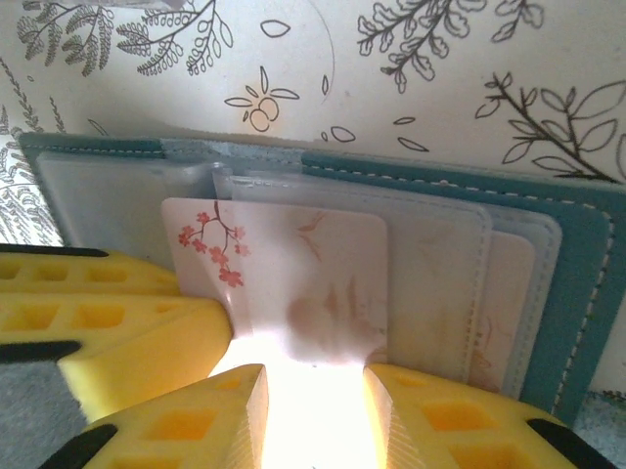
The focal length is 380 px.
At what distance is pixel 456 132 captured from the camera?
0.064m

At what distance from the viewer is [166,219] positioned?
93 millimetres

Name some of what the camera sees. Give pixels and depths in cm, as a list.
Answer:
- pink card [293,259]: 8.6 cm

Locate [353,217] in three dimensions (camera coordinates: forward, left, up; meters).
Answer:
(0.075, -0.007, 0.003)

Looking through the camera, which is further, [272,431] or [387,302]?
[272,431]

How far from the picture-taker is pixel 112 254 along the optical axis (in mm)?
110

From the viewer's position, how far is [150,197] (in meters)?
0.100

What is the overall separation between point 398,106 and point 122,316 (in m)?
0.074

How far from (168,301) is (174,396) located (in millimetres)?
26

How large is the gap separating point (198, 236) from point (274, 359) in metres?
0.039

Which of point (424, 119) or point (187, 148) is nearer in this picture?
point (424, 119)

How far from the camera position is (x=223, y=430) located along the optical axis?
0.062 meters

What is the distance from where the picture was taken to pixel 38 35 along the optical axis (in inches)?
4.40

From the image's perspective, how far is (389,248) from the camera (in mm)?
75

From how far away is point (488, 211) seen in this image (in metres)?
0.064

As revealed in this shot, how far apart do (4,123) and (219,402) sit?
15.1 cm

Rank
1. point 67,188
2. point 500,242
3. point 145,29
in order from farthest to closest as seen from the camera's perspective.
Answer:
1. point 67,188
2. point 145,29
3. point 500,242

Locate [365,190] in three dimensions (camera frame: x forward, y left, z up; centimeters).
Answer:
(7.4, -1.0, 0.9)
